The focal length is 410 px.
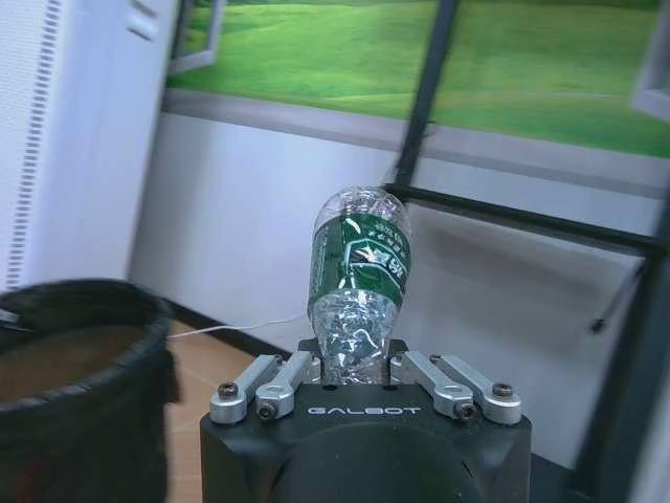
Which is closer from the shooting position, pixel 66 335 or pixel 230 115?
pixel 66 335

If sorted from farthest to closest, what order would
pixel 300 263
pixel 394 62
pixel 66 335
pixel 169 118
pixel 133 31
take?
pixel 169 118
pixel 300 263
pixel 394 62
pixel 133 31
pixel 66 335

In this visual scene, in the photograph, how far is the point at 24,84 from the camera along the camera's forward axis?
854 mm

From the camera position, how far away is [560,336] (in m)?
0.927

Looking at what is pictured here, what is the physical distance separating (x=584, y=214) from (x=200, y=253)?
110.2 cm

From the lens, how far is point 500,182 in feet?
3.191

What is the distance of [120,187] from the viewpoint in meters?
1.056

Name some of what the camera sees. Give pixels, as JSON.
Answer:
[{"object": "crushed plastic bottle", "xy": [358, 277]}]

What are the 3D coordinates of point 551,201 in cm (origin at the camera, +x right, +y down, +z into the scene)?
(50.5, -12.4, 92.9)

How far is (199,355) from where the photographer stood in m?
1.193

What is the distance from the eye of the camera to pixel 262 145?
1.250m

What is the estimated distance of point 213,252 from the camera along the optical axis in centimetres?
133.9

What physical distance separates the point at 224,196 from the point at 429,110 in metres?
0.701

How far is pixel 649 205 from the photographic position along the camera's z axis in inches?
33.57

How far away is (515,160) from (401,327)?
49.7 centimetres

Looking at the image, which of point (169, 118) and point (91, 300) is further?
point (169, 118)

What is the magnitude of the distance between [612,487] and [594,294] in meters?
0.417

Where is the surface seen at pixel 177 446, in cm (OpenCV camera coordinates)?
(-29.6, 37.0, 78.9)
